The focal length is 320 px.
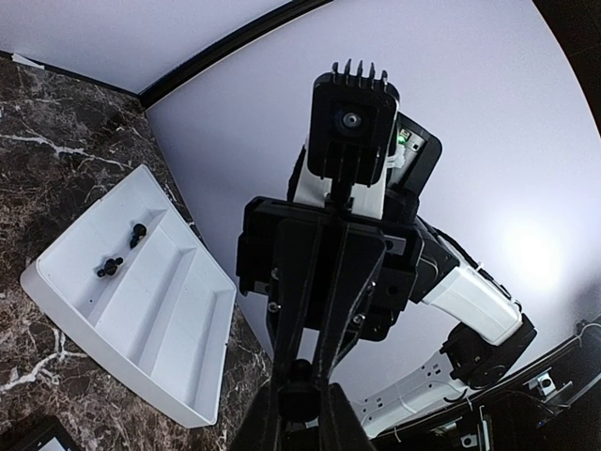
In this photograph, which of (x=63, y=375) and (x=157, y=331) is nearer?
(x=63, y=375)

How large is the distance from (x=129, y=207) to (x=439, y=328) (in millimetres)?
659

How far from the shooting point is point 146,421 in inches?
11.12

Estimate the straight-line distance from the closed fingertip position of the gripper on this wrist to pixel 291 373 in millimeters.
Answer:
10

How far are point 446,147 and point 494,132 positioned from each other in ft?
0.405

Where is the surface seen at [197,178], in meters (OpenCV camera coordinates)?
(-0.207, -0.104, 0.680)

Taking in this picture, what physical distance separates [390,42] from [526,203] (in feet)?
1.502

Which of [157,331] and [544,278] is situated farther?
[544,278]

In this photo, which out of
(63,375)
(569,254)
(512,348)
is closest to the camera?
(63,375)

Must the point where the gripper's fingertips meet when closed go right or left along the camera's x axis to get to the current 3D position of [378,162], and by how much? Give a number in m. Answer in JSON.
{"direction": "right", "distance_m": 0.036}

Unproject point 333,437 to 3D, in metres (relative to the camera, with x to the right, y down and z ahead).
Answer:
(0.009, 0.048, 0.062)

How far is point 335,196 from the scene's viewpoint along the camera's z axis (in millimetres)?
176

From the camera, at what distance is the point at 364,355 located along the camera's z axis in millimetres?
679

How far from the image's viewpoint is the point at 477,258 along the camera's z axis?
0.618 m

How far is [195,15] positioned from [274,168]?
34.4 centimetres

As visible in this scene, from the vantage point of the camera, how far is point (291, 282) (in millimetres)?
131

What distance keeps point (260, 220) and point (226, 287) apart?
413 mm

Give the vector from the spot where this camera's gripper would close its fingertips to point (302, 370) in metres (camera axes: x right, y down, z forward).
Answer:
(0.001, -0.006, 0.008)

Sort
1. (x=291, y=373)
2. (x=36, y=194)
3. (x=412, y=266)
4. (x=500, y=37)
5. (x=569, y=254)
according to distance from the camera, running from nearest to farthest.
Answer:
(x=291, y=373) < (x=412, y=266) < (x=36, y=194) < (x=500, y=37) < (x=569, y=254)

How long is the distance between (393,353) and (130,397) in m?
0.569

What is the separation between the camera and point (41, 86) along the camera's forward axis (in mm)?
324

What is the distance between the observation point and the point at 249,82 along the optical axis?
636 millimetres

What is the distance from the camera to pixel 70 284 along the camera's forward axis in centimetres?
27.8

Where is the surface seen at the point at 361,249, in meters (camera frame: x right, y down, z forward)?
(0.032, 0.010, 0.146)

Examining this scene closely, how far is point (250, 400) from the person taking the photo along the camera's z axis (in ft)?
1.605

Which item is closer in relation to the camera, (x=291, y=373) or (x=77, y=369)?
(x=291, y=373)

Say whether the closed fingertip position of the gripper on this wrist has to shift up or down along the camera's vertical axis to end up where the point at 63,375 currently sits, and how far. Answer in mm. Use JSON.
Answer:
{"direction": "down", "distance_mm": 82}
